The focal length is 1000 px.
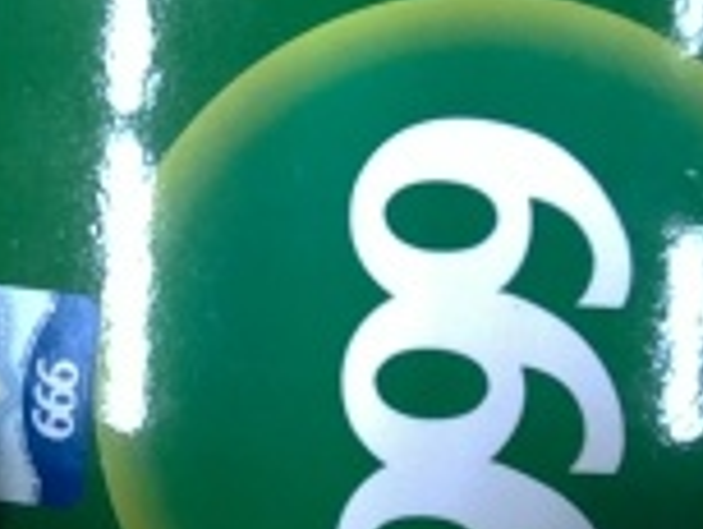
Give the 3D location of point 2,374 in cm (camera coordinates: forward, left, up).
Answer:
(7.3, 2.6, -0.8)

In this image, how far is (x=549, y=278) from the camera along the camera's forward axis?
7.1cm

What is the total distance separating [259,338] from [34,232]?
1.8cm

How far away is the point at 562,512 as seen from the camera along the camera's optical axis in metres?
0.072

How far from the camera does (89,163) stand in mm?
71

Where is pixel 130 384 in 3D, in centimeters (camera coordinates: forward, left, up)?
(7.2, 1.6, -0.9)

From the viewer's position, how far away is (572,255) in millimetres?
70

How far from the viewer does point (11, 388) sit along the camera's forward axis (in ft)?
0.240

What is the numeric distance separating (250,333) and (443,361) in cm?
1.4

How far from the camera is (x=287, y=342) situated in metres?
0.071

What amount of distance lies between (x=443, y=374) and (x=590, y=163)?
0.018m

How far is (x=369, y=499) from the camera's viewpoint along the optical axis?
7.2 cm

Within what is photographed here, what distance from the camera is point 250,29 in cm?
7.0

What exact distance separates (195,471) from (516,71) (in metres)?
0.037

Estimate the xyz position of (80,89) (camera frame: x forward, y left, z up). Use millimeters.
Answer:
(71, 20, 13)

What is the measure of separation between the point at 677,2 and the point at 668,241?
0.017 m

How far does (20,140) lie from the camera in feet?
0.236
